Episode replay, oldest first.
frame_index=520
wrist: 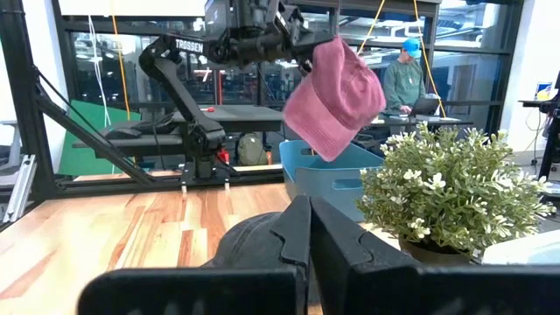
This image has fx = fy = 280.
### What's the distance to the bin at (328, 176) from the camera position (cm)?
Estimated at 51.2cm.

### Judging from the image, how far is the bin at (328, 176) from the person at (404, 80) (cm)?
They're about 309.7cm apart.

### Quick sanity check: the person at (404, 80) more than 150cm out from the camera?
Yes

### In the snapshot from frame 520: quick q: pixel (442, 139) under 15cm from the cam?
No

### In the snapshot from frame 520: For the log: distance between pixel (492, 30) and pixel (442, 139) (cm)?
Estimated: 454.2cm.

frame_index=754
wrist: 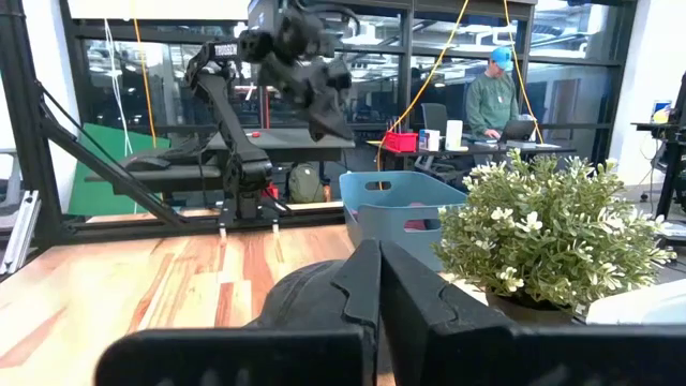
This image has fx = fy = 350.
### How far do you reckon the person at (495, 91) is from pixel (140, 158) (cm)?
Best guess: 301.9cm.

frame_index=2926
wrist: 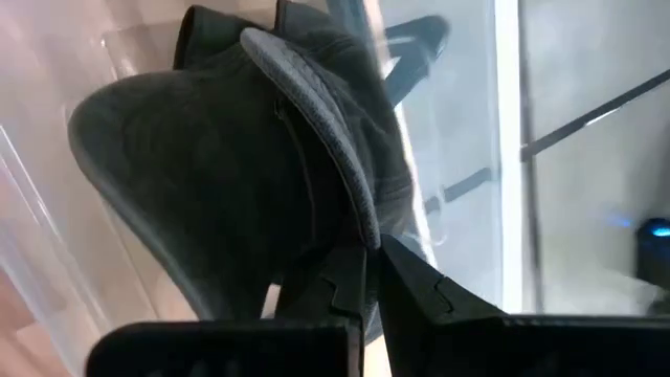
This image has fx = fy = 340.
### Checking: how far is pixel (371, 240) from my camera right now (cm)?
That's 9.7cm.

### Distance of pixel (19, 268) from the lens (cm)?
Approximately 23.0cm.

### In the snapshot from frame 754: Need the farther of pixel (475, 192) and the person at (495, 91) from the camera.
It would be the person at (495, 91).

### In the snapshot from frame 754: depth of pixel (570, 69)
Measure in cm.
It's about 374.7cm away.

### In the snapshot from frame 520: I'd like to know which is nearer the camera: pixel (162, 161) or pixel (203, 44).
Pixel (203, 44) is the nearer one.

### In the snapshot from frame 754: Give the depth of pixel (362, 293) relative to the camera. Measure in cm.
I'd estimate 7.0cm.

